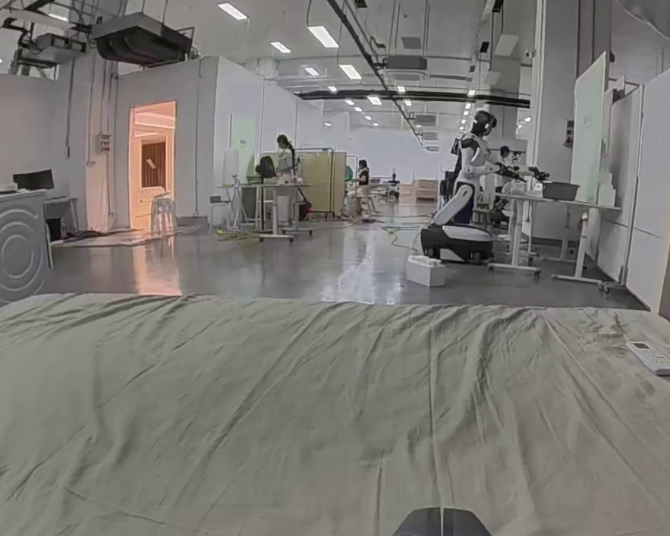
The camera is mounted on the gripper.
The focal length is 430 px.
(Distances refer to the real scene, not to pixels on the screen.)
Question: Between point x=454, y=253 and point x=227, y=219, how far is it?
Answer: Measured point to point, point x=227, y=219 and point x=454, y=253 are 4.11 m apart.

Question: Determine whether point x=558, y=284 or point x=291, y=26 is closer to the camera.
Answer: In the depth comparison of point x=558, y=284 and point x=291, y=26, the closer one is point x=558, y=284.

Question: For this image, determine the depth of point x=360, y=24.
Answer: The estimated depth of point x=360, y=24 from the camera is 7.50 m.

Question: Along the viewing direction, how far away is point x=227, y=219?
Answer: Point x=227, y=219 is at a depth of 6.92 m.

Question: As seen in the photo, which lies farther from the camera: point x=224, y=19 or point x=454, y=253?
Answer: In terms of distance to the camera, between point x=224, y=19 and point x=454, y=253 the larger belongs to point x=224, y=19.

